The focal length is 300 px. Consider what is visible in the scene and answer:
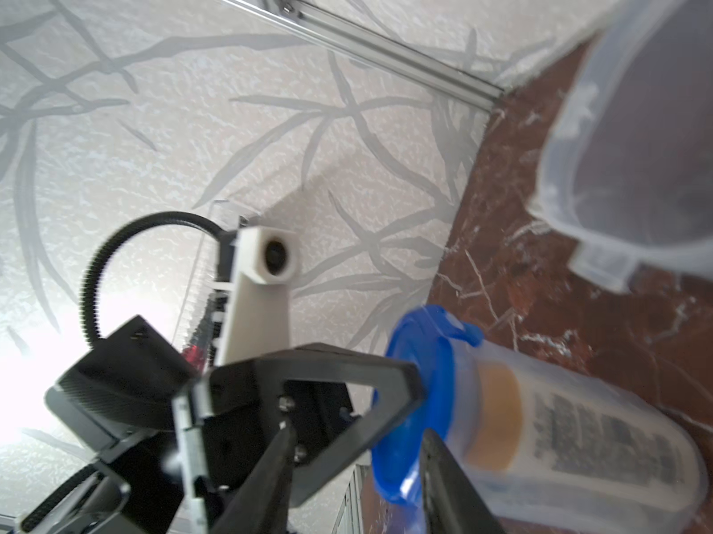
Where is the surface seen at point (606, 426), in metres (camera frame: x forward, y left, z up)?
(0.139, -0.115, -0.069)

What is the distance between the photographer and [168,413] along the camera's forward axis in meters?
0.188

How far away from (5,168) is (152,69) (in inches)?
11.64

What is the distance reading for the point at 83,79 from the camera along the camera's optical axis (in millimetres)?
493

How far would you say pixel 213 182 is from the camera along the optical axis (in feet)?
1.760

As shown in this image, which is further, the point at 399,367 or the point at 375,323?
the point at 375,323

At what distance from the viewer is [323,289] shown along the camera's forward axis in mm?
587

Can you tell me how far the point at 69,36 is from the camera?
0.482 meters

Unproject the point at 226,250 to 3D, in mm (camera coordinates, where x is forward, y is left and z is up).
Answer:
(184, 80, 9)

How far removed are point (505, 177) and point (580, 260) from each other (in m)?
0.356

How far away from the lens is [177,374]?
0.200m

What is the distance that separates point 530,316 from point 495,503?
0.630ft

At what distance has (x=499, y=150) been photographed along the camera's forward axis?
1.436 ft

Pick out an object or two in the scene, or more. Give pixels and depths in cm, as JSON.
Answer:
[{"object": "plastic bottle", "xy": [584, 444], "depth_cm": 13.3}]

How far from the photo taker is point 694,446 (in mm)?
151

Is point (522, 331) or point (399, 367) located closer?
point (399, 367)

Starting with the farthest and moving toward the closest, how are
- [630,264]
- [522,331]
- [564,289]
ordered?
1. [522,331]
2. [564,289]
3. [630,264]

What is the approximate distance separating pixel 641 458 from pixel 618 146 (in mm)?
131
